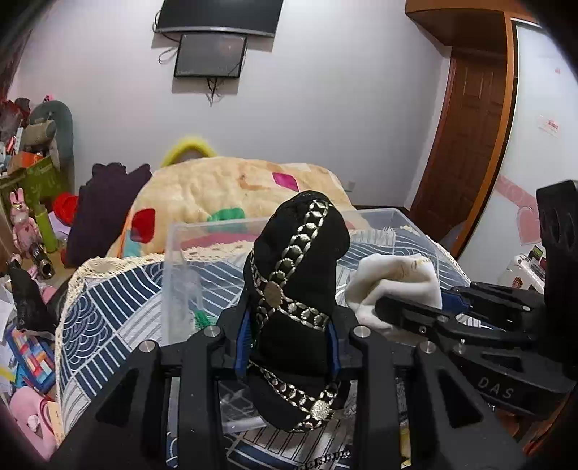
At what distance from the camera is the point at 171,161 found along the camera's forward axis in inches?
47.83

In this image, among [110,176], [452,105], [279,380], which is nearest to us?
[279,380]

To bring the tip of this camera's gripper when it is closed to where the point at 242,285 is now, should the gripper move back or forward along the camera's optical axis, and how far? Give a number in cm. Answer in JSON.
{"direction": "forward", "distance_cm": 9.2}

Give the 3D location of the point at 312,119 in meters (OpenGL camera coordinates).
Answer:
(0.160, 0.801, -1.401)

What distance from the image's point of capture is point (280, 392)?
71 mm

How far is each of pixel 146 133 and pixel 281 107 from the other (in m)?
0.888

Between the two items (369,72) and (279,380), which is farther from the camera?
(369,72)

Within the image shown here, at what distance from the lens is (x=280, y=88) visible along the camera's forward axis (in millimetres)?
1210

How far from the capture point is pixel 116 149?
102.9 cm

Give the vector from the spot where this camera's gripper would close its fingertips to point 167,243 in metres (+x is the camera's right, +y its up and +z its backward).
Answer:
(-0.094, 0.027, -0.024)

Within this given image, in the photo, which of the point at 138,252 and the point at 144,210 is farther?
the point at 144,210

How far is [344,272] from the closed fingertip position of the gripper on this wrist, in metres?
0.142

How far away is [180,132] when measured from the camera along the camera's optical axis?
115.9 cm

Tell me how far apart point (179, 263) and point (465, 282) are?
0.358 meters

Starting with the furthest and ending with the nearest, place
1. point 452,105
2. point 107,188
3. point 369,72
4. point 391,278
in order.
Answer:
point 452,105
point 369,72
point 107,188
point 391,278

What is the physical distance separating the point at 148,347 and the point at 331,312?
7.3 cm

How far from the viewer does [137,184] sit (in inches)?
21.49

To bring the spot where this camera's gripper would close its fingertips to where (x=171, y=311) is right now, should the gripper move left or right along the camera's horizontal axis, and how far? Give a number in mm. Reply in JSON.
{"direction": "left", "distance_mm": 71}

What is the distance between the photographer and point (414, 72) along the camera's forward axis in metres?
1.356

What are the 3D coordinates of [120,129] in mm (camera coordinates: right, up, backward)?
(-1057, 654, -970)

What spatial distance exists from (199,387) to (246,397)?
119mm

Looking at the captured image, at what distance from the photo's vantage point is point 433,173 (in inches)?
72.51

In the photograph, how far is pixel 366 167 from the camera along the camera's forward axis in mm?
1798

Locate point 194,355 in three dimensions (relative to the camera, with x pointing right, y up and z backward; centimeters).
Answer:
(-3.1, -4.0, -6.1)

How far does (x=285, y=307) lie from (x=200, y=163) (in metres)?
0.689

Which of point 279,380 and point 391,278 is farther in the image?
point 391,278

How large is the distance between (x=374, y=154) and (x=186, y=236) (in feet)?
6.236
